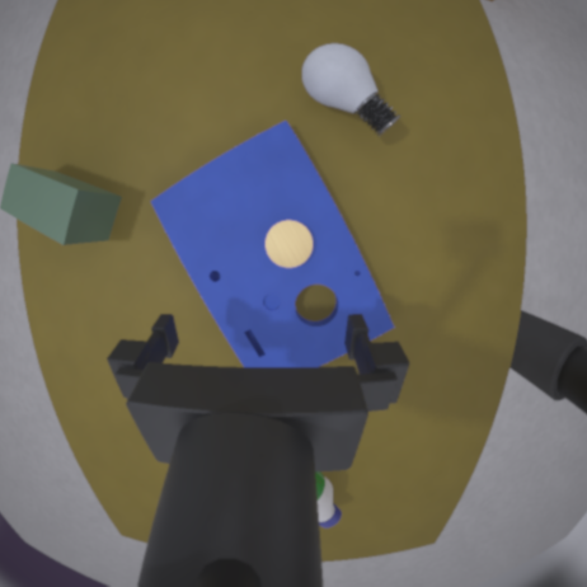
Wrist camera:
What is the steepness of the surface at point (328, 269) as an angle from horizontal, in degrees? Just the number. 0
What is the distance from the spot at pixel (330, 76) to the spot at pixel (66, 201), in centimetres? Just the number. 20.8
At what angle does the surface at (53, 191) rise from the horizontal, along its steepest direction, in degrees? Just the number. 0
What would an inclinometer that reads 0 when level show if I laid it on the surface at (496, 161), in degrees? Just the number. 0
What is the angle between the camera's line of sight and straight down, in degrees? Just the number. 12
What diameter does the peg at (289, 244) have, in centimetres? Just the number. 3.4
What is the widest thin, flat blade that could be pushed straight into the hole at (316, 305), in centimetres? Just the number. 3.4
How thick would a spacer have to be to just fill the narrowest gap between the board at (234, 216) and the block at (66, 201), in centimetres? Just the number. 3.9
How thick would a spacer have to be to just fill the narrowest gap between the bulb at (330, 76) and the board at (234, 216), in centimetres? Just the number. 2.8
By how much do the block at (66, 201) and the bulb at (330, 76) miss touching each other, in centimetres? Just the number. 18.0
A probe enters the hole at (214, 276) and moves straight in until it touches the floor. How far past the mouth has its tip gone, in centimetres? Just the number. 1.1
